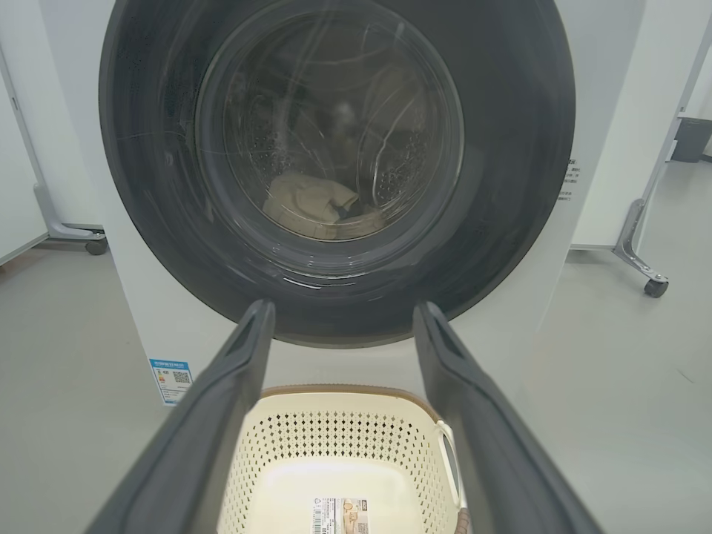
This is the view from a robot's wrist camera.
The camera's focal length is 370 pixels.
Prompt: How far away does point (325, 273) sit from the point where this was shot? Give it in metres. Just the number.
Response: 0.49

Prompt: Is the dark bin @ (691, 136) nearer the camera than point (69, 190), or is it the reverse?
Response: point (69, 190)

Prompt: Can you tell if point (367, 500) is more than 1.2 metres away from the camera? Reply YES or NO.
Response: NO

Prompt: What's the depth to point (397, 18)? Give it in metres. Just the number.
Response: 0.34

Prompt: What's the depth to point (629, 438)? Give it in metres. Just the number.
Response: 0.65

